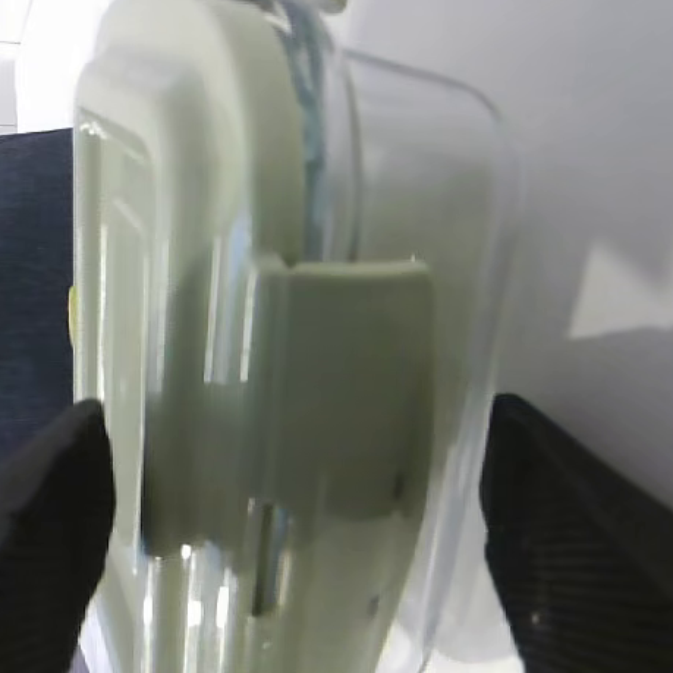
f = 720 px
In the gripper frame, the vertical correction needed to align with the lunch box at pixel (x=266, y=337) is 3cm up.
